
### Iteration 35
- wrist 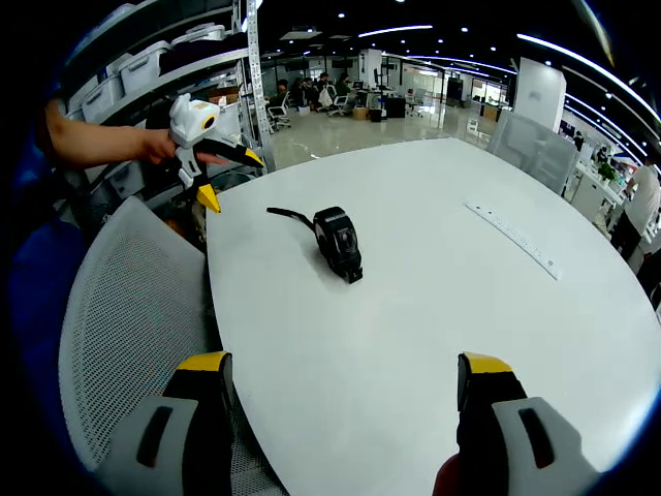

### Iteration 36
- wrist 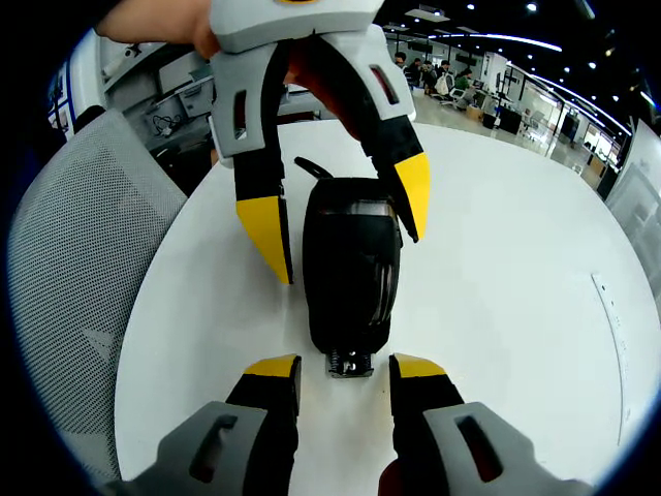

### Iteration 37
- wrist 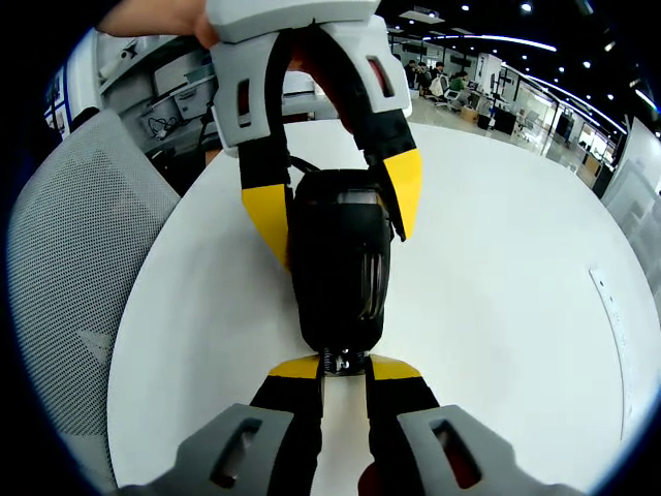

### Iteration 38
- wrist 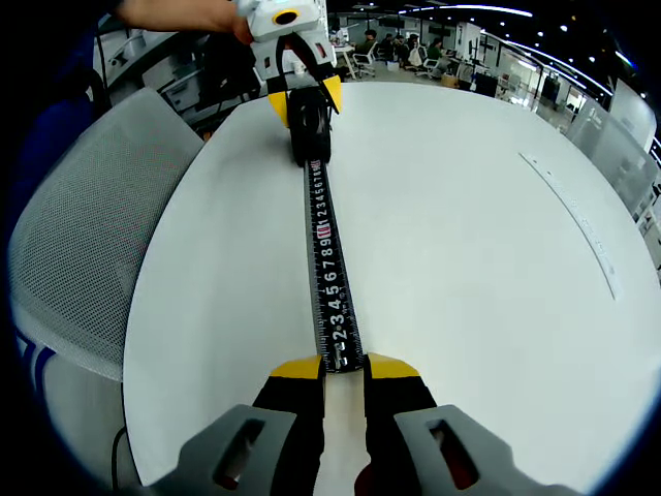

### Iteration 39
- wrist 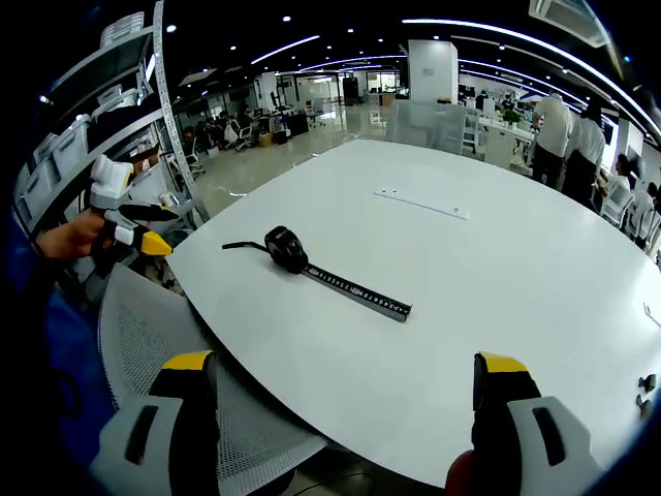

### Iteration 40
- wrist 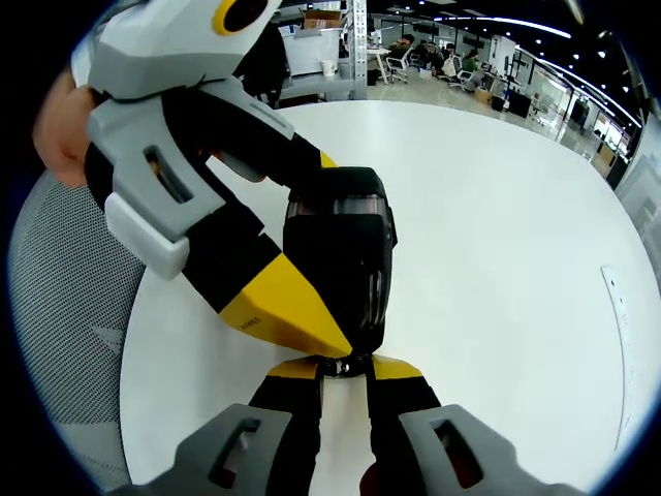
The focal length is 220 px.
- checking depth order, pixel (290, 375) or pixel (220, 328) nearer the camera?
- Pixel (290, 375).
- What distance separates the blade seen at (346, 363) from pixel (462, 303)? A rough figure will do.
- 9 cm.
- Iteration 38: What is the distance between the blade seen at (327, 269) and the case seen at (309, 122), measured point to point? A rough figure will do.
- 16 cm.
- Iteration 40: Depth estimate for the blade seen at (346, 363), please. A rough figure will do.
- 11 cm.
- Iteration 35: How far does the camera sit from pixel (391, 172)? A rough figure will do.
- 59 cm.
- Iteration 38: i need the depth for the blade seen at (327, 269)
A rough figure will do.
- 15 cm.
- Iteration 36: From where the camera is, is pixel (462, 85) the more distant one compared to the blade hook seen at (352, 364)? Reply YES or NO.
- YES.
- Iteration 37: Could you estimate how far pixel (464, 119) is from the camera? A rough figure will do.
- 337 cm.
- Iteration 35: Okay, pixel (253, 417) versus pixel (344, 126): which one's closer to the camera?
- Pixel (253, 417).
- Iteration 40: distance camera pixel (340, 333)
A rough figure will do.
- 8 cm.
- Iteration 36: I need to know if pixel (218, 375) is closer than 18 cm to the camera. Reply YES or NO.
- YES.
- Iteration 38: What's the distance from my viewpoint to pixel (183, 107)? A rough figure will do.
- 93 cm.
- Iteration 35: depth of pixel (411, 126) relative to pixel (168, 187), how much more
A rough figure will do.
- 304 cm.
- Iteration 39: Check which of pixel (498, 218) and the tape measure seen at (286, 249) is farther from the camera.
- Pixel (498, 218).
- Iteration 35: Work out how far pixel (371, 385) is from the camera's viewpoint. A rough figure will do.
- 22 cm.
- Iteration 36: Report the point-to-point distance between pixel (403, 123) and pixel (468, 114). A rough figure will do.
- 502 cm.
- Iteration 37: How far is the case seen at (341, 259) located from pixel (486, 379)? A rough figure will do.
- 13 cm.
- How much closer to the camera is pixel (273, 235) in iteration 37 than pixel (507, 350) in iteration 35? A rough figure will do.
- 12 cm.
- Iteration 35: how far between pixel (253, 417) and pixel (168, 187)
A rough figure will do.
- 114 cm.
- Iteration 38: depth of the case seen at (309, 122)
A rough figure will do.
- 20 cm.
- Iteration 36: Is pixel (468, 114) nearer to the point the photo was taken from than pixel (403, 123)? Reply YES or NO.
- NO.
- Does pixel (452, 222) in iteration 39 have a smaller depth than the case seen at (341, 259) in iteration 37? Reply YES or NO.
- NO.
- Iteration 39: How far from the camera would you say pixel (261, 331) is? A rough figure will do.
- 35 cm.
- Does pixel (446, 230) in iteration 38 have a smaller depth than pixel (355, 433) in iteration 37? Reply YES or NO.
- NO.
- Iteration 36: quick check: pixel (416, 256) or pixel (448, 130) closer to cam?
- Pixel (416, 256).
